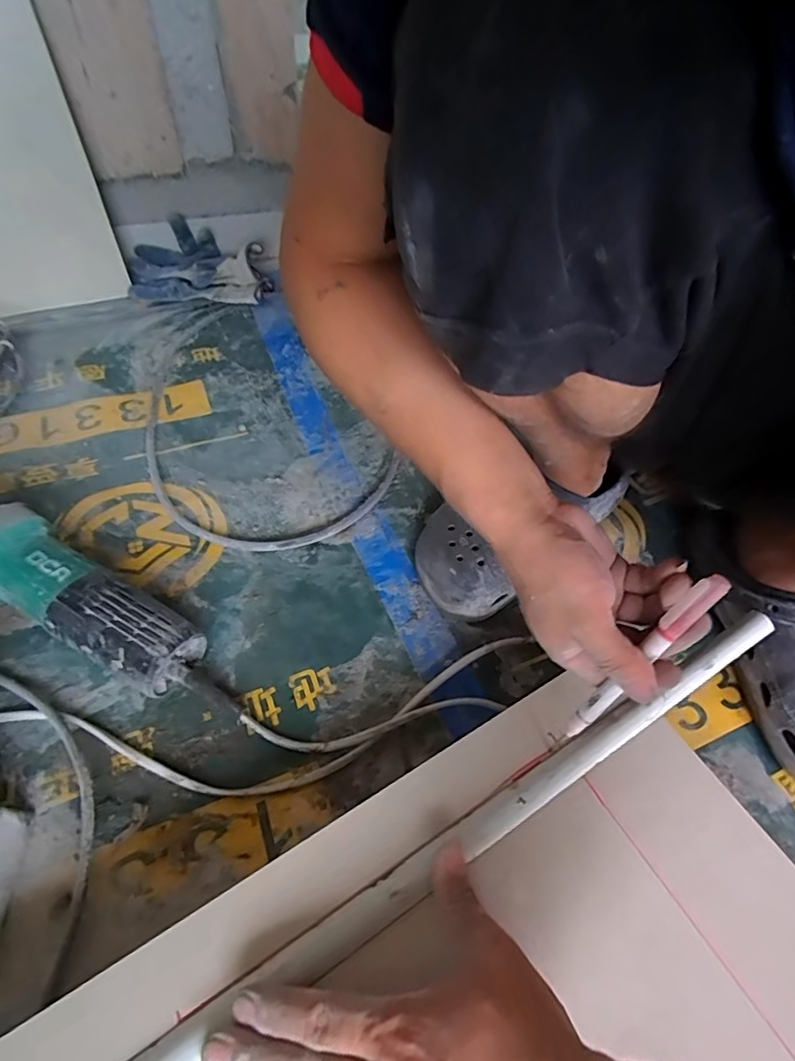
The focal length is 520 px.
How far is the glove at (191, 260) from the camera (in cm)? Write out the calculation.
Opposite edges: (130, 278), (274, 279)
Actual span: about 21.7 cm
Apparent span = sqrt((274 - 130)^2 + (279 - 278)^2) = 144 px
Distance = focal length * actual span / apparent span = 520 * 21.7 / 144 = 78.4 cm
